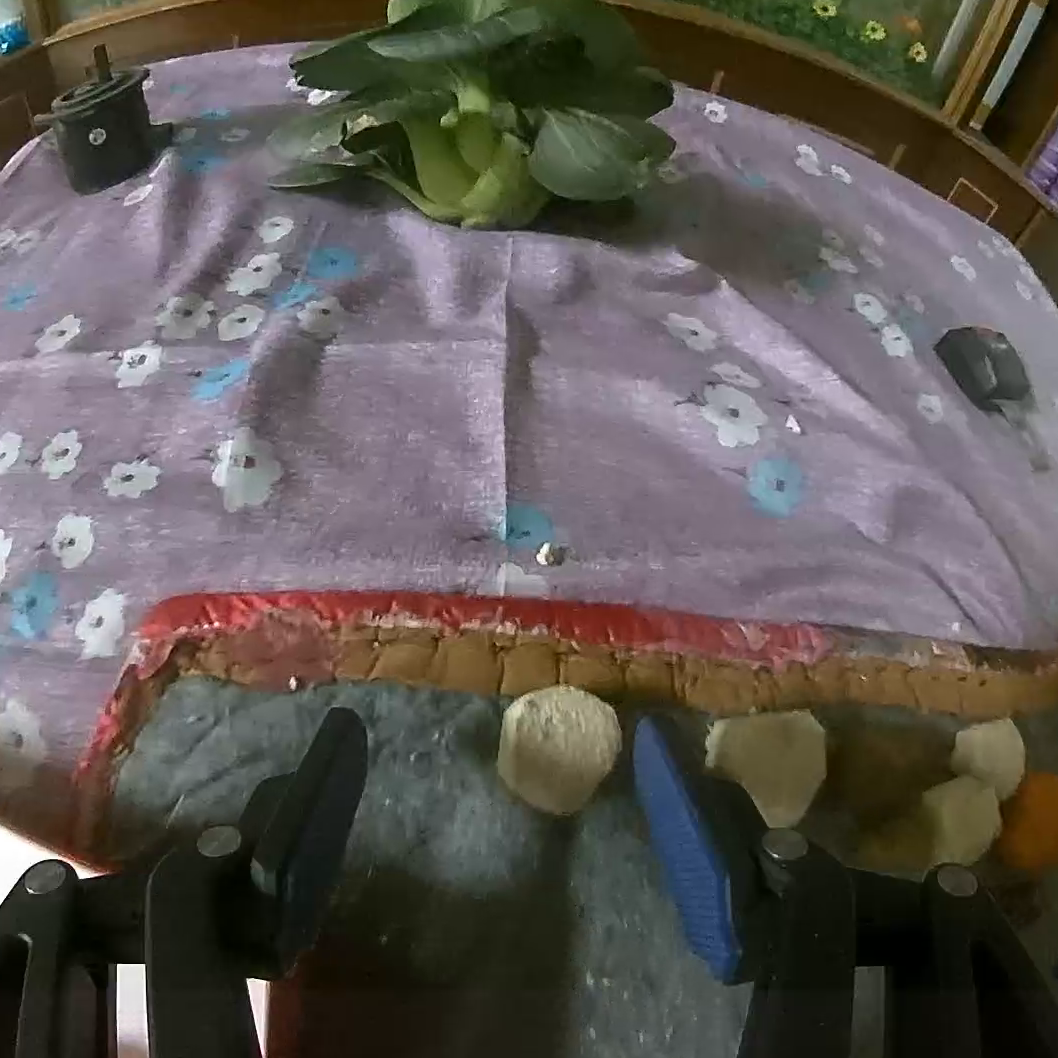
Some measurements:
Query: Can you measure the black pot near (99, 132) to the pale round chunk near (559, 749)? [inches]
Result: 14.9 inches
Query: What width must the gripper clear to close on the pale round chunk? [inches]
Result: 1.1 inches
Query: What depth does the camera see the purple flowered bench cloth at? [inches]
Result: 7.6 inches
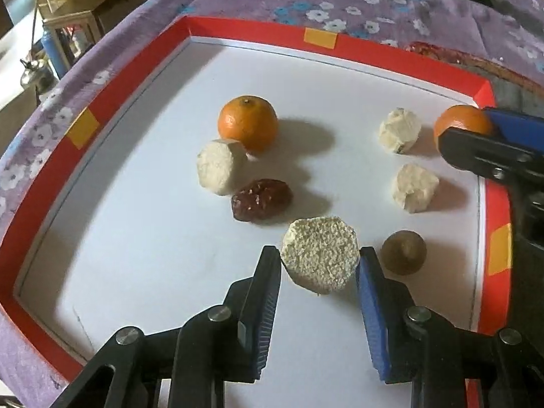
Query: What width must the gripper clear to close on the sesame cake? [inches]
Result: 1.2 inches
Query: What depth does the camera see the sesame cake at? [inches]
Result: 4.4 inches
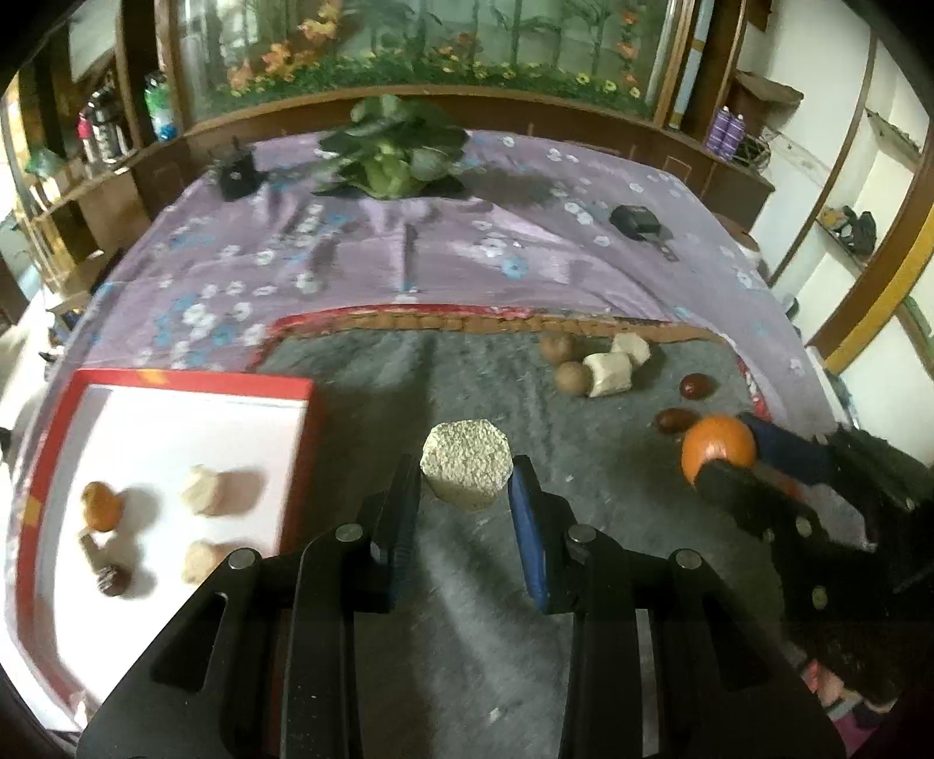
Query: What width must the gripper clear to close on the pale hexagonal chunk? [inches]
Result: 1.2 inches
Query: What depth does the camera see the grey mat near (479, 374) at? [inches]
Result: 8.9 inches
